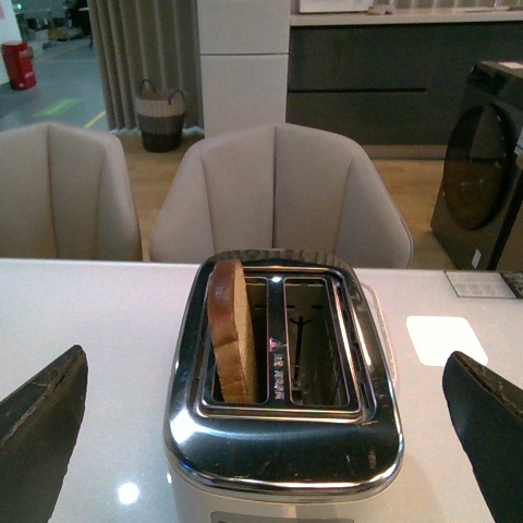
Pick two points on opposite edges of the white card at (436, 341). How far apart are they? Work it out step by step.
Actual size: about 9.2 cm
Edges: (412, 341), (478, 341)
Apparent size = 478 - 412 = 66 px
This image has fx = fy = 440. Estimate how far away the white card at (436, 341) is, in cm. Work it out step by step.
Distance from the camera = focal length * actual size / apparent size = 440 * 9.2 / 66 = 61.3 cm
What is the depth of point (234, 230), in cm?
88.7
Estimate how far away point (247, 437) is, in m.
0.253
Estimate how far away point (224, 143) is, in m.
0.856
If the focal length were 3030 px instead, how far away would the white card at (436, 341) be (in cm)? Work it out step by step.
Distance from the camera = focal length * actual size / apparent size = 3030 * 9.2 / 66 = 422.4 cm
